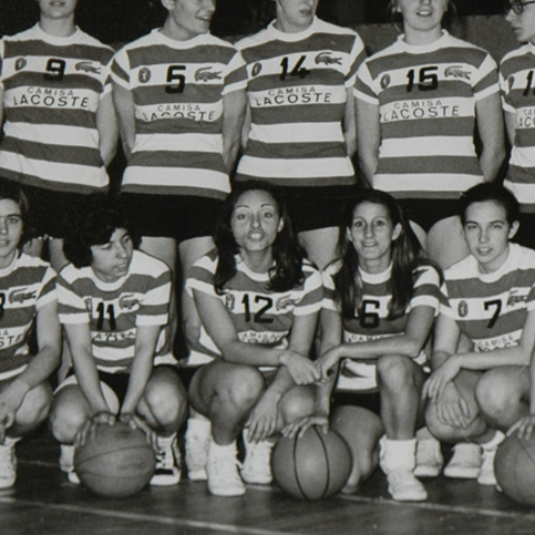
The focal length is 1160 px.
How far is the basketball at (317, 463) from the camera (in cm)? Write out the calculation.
Edges: (270, 463), (353, 463)
Physical size ≈ 30.1 cm
Size in the image = 353 - 270 = 83 px
Distance from the camera = focal length * physical size / size in the image = 1160 * 30.1 / 83 = 420.7 cm
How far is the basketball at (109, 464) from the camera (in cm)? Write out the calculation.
Edges: (73, 460), (156, 460)
Physical size ≈ 30.9 cm
Size in the image = 156 - 73 = 83 px
Distance from the camera = focal length * physical size / size in the image = 1160 * 30.9 / 83 = 431.9 cm
